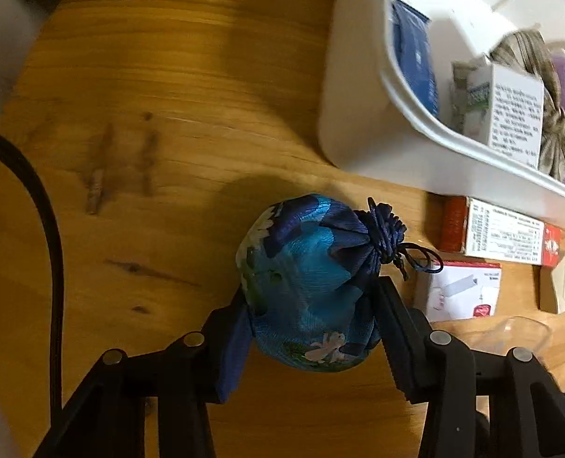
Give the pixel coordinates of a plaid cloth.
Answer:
(552, 123)

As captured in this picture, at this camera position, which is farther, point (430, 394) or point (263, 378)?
point (263, 378)

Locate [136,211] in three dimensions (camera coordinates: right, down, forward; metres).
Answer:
(-0.074, -0.008, 0.132)

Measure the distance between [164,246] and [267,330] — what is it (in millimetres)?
66

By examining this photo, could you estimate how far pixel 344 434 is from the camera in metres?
0.15

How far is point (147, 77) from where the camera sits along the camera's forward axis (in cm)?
13.3

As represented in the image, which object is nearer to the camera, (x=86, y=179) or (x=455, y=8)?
(x=86, y=179)

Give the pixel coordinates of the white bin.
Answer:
[361, 95]

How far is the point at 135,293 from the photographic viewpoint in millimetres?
132

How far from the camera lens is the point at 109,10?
0.12m

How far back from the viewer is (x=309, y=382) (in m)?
0.15

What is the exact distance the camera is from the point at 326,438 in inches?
5.88

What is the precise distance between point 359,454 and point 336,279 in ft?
0.50

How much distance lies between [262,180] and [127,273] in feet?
0.28

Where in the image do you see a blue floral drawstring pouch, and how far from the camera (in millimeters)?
[309,272], 105 millimeters

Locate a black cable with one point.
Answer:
(45,202)

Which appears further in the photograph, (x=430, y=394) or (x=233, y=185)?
(x=233, y=185)

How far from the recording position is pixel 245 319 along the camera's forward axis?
0.10 meters

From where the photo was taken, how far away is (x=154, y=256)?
134 mm

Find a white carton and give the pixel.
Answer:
[510, 109]

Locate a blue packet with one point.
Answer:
[412, 58]

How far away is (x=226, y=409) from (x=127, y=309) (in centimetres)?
7.8

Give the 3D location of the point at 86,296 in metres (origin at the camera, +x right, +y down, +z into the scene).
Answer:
(-0.108, 0.038, 0.126)
